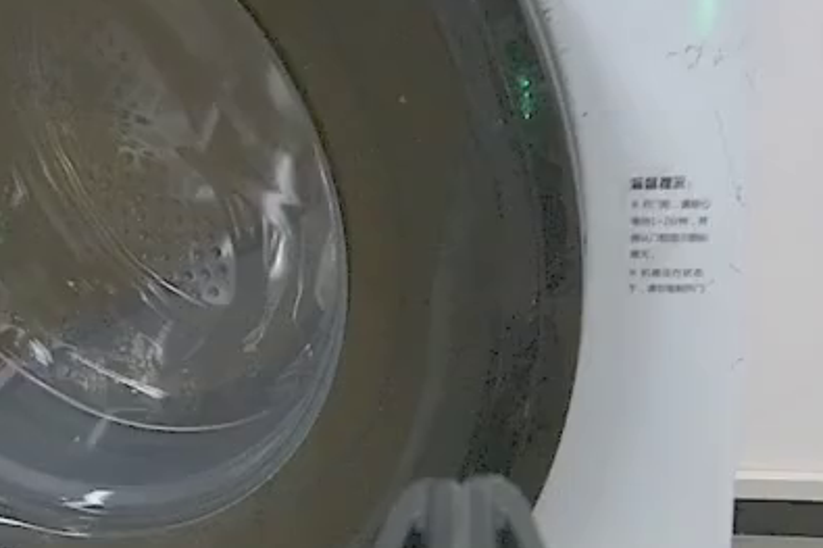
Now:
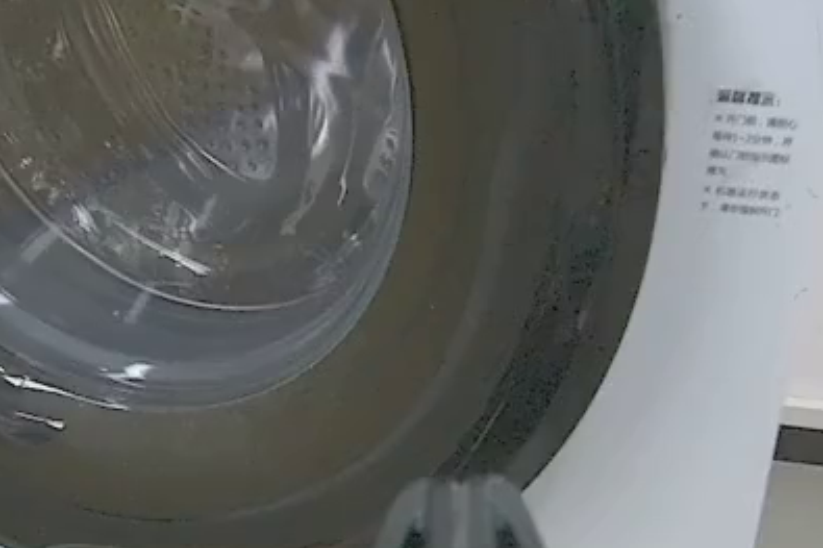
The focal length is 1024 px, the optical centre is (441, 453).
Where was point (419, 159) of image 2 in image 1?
[356, 268]
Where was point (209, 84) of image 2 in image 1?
[165, 218]
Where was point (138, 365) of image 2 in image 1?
[99, 492]
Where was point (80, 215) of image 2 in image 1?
[38, 350]
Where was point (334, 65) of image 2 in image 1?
[283, 193]
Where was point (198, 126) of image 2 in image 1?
[157, 258]
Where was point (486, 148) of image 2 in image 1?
[417, 252]
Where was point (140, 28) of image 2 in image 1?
[84, 169]
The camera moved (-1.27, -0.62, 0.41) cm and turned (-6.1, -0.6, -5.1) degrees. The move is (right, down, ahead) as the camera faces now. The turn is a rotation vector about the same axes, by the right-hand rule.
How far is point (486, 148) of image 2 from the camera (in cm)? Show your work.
In image 1: (417, 252)
Lens distortion: small
Corrected for the turn = (417, 252) rotated by (6.1, 0.6, 5.1) degrees = (451, 135)
Shift in x = 451 − 486 = -35 px
Pixels from centre = 451 − 441 = 10 px
Depth = (focal length × move right − pixels from centre × move ahead) / shift = (1024 × (-1.27) − 10 × 0.41) / (-35) = (-1300.48 − 4.1) / (-35) = -1304.58 / (-35) = 37.3 cm
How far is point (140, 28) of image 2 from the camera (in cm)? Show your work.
In image 1: (84, 169)
Lens distortion: small
Corrected for the turn = (84, 169) rotated by (6.1, 0.6, 5.1) degrees = (115, 17)
Shift in x = 115 − 140 = -25 px
Pixels from centre = 115 − 441 = -326 px
Depth = (focal length × move right − pixels from centre × move ahead) / shift = (1024 × (-1.27) − (-326) × 0.41) / (-25) = (-1300.48 − (-133.66)) / (-25) = -1166.82 / (-25) = 46.7 cm
